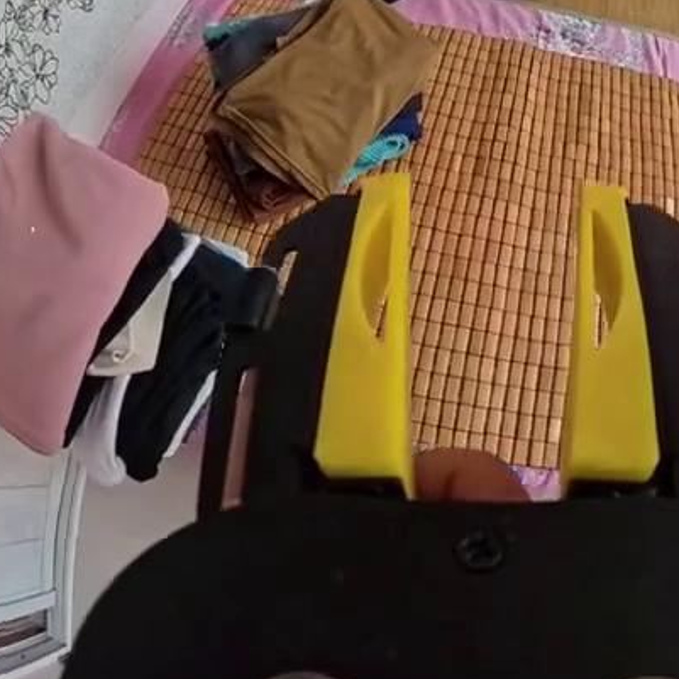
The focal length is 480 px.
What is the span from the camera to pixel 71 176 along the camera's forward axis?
0.500 meters

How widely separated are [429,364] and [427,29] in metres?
0.717

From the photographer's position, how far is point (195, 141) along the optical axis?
0.910m

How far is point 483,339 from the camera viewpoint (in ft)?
2.533

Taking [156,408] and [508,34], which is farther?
[508,34]

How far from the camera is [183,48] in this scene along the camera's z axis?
971mm

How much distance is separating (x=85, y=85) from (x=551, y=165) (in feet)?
3.156

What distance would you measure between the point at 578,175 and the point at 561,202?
70 millimetres

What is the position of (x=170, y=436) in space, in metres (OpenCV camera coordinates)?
(-0.229, 0.137, 0.659)

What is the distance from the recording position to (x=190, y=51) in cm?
96.4

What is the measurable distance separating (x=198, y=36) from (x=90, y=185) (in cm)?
69.0

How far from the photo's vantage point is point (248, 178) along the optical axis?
74.6cm

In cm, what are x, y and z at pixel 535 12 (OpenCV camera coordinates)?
(43.0, -75.3, 86.2)

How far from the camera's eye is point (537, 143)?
0.810 metres

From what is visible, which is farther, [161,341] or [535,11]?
[535,11]

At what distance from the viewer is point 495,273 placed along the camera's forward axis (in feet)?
2.573

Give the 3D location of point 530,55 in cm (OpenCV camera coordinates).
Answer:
(39.6, -60.8, 84.5)

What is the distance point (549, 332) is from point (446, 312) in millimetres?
178

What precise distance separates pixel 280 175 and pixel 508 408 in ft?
1.660

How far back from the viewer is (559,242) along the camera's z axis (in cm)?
77.8
